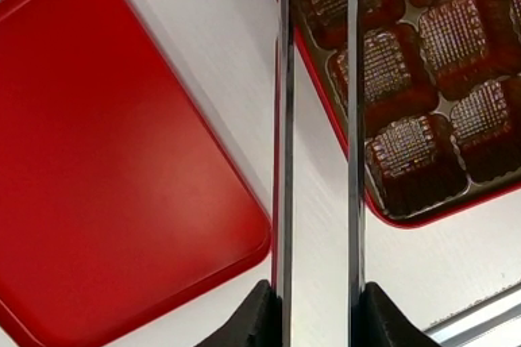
**If the goal is to get the red lid nearer the photo's vertical midline, should I tap its right or left side?**
Left.

**Could a small rightward step, from the camera's view, help line the gripper up with the red lid?**
No.

